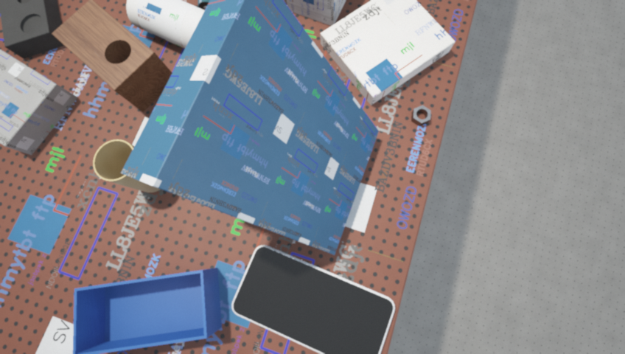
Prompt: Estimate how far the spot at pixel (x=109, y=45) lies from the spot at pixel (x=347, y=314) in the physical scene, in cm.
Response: 38.5 cm.

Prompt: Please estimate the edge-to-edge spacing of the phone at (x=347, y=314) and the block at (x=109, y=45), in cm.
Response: 21.9 cm.

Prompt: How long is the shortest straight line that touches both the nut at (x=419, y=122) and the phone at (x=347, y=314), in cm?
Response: 19.1 cm.

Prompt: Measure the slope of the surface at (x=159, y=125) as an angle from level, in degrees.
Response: 30°.

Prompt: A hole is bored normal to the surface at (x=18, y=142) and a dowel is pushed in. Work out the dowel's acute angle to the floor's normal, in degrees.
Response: 90°.

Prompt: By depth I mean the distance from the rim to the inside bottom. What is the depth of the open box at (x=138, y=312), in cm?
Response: 4.1 cm.

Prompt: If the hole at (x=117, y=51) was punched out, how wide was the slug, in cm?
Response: 2.9 cm.

